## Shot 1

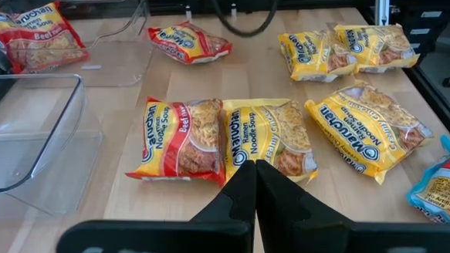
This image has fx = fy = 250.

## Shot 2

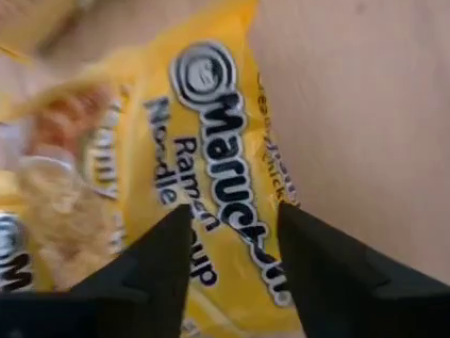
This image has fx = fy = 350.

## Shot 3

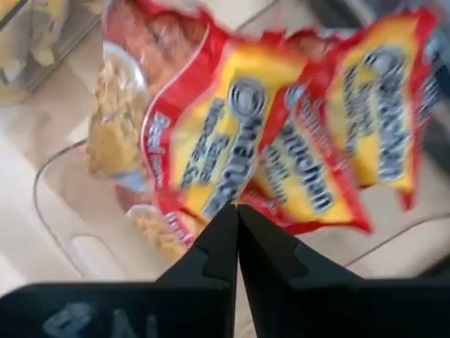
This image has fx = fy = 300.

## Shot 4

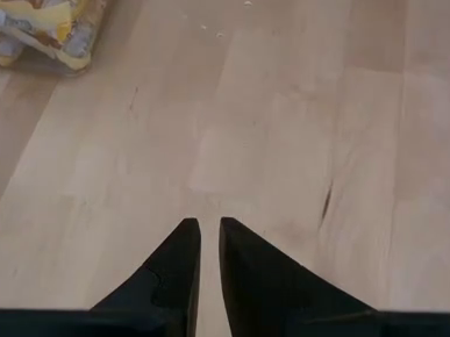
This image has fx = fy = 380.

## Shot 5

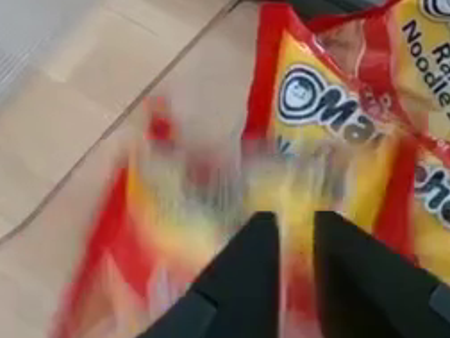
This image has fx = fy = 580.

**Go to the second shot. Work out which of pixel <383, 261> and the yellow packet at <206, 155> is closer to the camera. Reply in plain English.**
For pixel <383, 261> versus the yellow packet at <206, 155>, closer to the camera is pixel <383, 261>.

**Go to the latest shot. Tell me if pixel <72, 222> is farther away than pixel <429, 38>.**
Yep

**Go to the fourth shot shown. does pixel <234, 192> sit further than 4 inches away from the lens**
Yep

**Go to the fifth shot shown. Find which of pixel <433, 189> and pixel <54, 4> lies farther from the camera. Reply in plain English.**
Looking at pixel <433, 189> and pixel <54, 4>, the one further back is pixel <54, 4>.

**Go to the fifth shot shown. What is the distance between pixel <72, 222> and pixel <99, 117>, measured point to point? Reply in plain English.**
Pixel <72, 222> and pixel <99, 117> sit about 2.3 inches from each other.

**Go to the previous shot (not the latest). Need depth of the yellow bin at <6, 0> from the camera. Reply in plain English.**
The distance from the camera to the yellow bin at <6, 0> is 9.6 inches.

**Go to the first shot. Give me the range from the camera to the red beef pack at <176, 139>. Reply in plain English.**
The picture puts the red beef pack at <176, 139> at a depth of 12.0 inches.

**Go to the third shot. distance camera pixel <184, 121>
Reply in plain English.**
Pixel <184, 121> is at a depth of 6.2 inches.

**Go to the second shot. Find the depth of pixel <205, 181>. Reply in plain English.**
The distance between the lens and pixel <205, 181> is 4.7 inches.

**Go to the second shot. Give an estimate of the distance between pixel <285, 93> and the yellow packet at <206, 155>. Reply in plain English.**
Measured point to point, pixel <285, 93> and the yellow packet at <206, 155> are 2.2 inches apart.

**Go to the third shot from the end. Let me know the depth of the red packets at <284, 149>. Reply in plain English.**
From where the picture was taken, the red packets at <284, 149> are about 8.0 inches away.

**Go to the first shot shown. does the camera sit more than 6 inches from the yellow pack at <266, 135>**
Yep

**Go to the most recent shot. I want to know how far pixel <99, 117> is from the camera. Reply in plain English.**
Pixel <99, 117> has a depth from the camera of 11.9 inches.

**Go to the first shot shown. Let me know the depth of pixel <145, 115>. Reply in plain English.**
The depth at pixel <145, 115> is 13.5 inches.

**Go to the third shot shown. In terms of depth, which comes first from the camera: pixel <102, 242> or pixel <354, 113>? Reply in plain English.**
Comparing pixel <102, 242> and pixel <354, 113>, the smaller distance from the camera belongs to pixel <354, 113>.

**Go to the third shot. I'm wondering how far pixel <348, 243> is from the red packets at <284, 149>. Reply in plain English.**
From the red packets at <284, 149> to pixel <348, 243> it is 5.6 inches.

